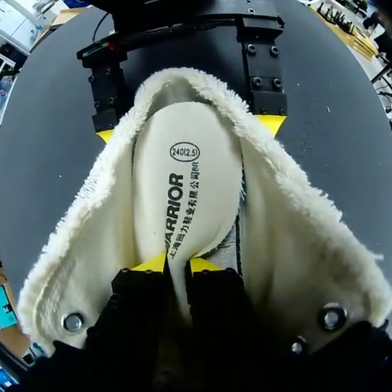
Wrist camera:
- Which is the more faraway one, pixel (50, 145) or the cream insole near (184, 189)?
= pixel (50, 145)
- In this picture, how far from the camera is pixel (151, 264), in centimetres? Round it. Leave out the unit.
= 9
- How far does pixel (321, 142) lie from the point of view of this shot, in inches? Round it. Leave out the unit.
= 4
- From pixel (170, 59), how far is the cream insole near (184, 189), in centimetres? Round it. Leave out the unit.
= 13
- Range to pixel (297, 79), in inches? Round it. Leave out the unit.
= 4
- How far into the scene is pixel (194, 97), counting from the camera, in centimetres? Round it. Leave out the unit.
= 9
